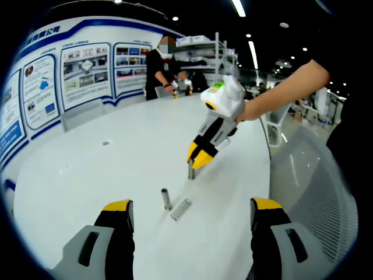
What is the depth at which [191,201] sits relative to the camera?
244 mm

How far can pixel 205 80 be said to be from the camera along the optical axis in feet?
7.236

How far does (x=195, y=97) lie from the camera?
1.443 m

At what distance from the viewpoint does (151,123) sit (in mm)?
643

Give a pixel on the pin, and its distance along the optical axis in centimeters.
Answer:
(166,199), 20.2 centimeters

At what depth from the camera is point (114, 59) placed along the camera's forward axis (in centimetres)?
153.1

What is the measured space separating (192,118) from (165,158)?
395 mm

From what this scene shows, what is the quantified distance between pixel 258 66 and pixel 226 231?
20.444ft

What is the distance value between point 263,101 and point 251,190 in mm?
214

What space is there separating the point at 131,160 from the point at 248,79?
583.9 cm

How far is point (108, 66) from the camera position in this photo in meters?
1.519

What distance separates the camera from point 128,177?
0.295 m

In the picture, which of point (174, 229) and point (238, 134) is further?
point (238, 134)

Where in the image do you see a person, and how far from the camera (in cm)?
(164, 66), 140.5 cm

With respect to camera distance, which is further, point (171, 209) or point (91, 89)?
point (91, 89)

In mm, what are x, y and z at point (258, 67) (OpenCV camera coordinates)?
(3119, -3439, 4210)

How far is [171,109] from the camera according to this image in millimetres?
905

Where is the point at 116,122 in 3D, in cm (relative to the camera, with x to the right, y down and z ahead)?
(-46.0, -12.8, 67.1)

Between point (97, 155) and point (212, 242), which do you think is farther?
point (97, 155)
